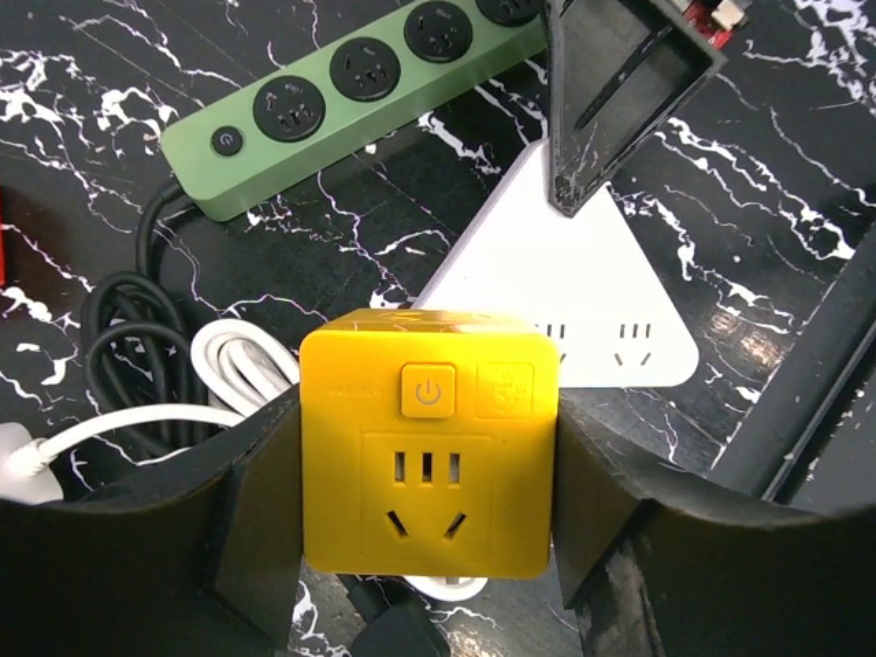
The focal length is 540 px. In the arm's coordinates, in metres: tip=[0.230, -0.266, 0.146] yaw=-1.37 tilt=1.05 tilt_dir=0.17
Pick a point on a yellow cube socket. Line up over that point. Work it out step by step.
Yellow cube socket: at (430, 404)
Where the gripper would land: (433, 402)
Offset right in the picture ≈ -0.002 m
Offset up in the picture ≈ -0.002 m
Picture right, in the arm's axes = (cos(yaw), sin(yaw)) = (cos(-1.37), sin(-1.37)) = (0.199, -0.980)
Picture up, in the arm's axes = (-sin(yaw), cos(yaw)) = (0.980, 0.199)
Move = offset right · picture right + offset up · picture up = -0.002 · (0.199, -0.980) + (-0.002) · (0.980, 0.199) = (-0.002, 0.002) m
New position = tip + move = (0.230, -0.266) + (-0.002, 0.002) = (0.228, -0.264) m
Distance to move = √((-0.002)² + 0.002²) = 0.003 m
Lined up already (within 0.02 m)? 0.003 < 0.02, so yes
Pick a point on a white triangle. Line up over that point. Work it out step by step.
White triangle: at (576, 277)
Where the gripper would land: (433, 402)
Offset right in the picture ≈ 0.069 m
Offset up in the picture ≈ 0.065 m
Picture right, in the arm's axes = (cos(yaw), sin(yaw)) = (cos(-1.37), sin(-1.37)) = (0.199, -0.980)
Picture up, in the arm's axes = (-sin(yaw), cos(yaw)) = (0.980, 0.199)
Move = offset right · picture right + offset up · picture up = 0.069 · (0.199, -0.980) + 0.065 · (0.980, 0.199) = (0.077, -0.055) m
New position = tip + move = (0.230, -0.266) + (0.077, -0.055) = (0.307, -0.321) m
Distance to move = √(0.077² + (-0.055)²) = 0.095 m
Lined up already (within 0.02 m)? 0.095 ≥ 0.02, so no
